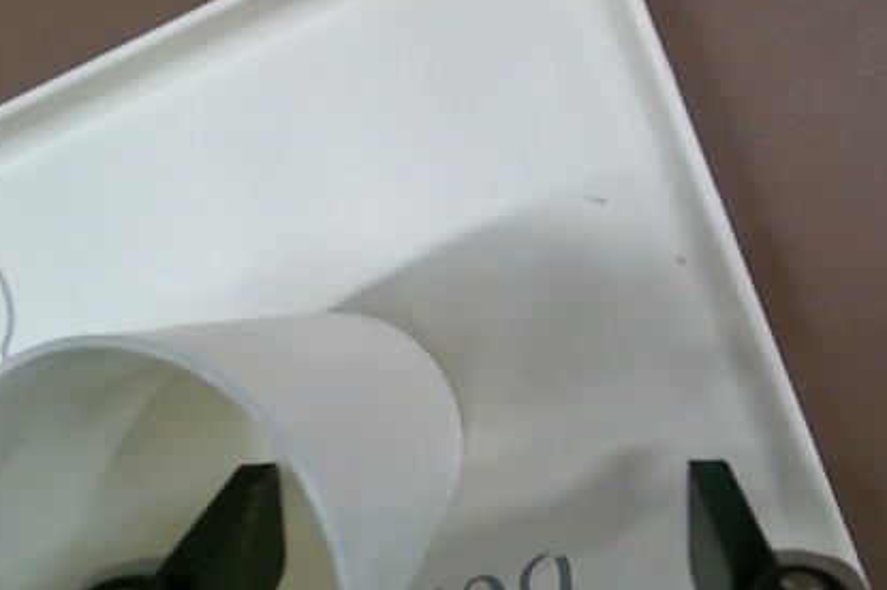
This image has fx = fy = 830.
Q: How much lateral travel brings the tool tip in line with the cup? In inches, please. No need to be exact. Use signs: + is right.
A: -3
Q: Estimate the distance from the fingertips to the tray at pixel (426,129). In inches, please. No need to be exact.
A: 3
